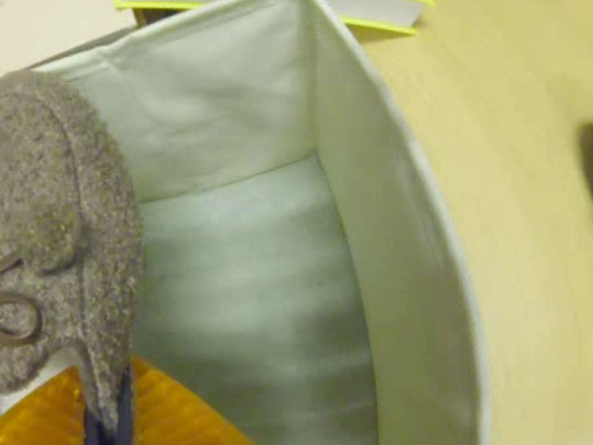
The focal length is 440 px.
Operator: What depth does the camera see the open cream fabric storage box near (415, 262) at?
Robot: About 154 millimeters.
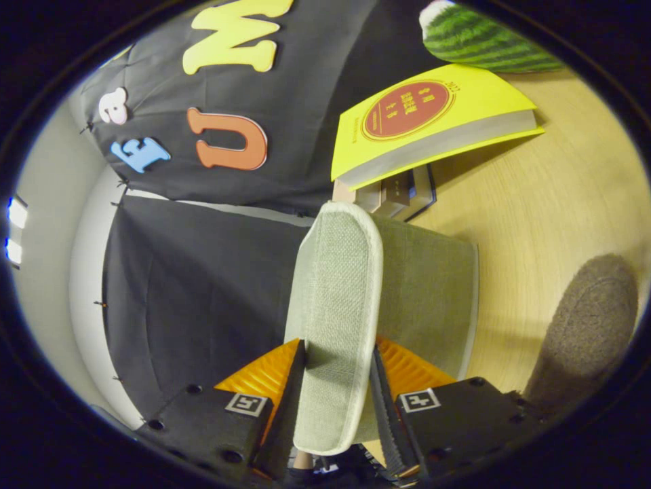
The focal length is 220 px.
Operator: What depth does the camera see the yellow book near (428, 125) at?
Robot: About 174 millimeters.
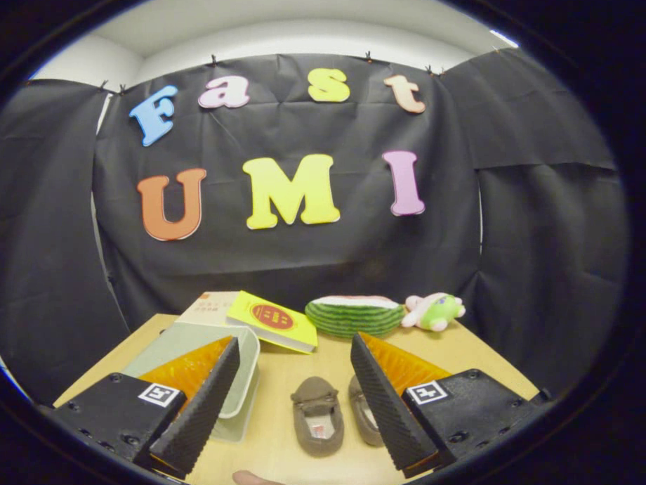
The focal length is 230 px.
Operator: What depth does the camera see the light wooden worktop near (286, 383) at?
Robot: About 423 millimeters.
